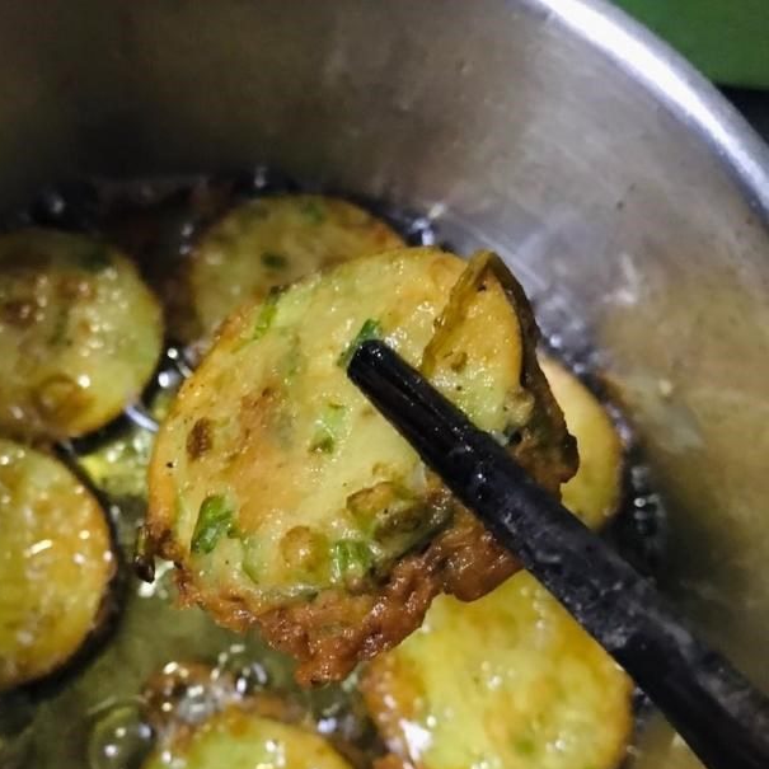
Query: From this photo, how wide is the fried eggplant slice @ x=337, y=465?
Result: 6.3 cm
